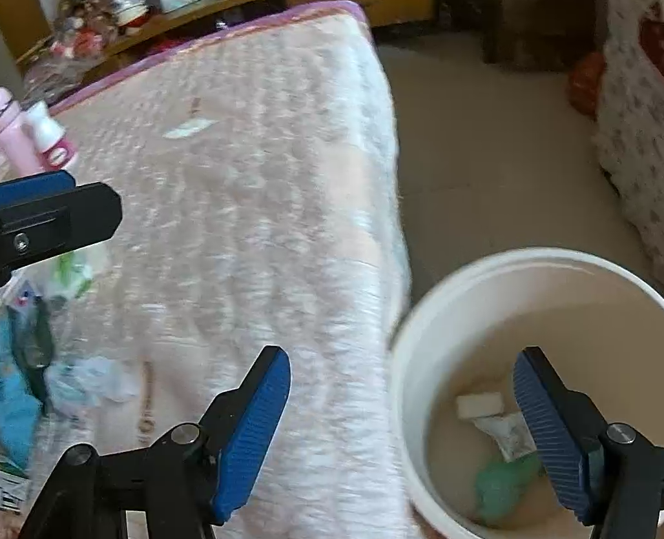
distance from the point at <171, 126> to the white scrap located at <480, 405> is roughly 508 mm
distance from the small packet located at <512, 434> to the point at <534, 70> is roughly 1249 mm
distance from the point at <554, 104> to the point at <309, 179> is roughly 1071 mm
